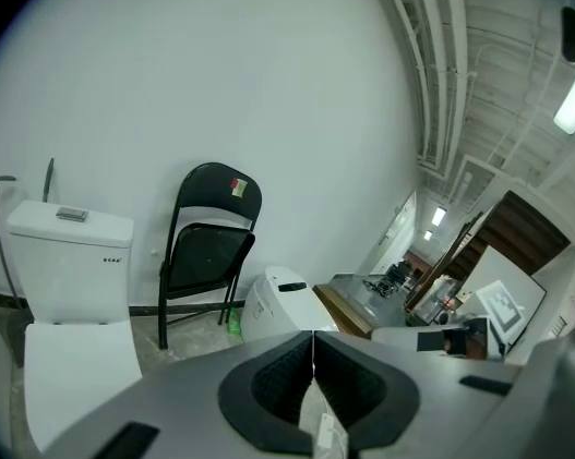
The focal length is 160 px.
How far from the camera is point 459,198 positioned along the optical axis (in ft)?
6.56

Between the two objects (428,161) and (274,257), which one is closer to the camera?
(274,257)

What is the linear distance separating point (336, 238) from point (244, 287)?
1076 millimetres

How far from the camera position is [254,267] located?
1.21 metres

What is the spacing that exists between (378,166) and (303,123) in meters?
1.07

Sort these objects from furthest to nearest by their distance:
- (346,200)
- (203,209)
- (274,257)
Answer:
(346,200) → (274,257) → (203,209)

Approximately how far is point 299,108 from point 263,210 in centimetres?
61.4

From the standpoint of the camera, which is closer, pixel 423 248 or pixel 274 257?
pixel 274 257

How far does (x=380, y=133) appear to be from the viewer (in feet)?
4.16

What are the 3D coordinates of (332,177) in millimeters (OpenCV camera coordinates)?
(335, -409, 1218)

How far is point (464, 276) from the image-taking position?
2.03 meters

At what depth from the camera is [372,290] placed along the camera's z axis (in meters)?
2.93

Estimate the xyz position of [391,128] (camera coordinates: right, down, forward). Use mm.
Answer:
(966, -1029, 1306)

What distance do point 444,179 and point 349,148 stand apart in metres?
2.05

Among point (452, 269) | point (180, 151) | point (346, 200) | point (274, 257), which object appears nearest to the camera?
point (180, 151)

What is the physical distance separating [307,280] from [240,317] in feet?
2.99

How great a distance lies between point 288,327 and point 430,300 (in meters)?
2.74

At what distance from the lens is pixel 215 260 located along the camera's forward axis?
0.84m

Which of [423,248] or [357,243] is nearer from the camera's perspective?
[357,243]

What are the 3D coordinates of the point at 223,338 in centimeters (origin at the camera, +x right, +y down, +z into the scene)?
(-46.4, 72.9, 96.4)

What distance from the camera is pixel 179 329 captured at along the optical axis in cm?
85.1

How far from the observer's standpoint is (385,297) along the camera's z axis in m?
3.00

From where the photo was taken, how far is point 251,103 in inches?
26.05
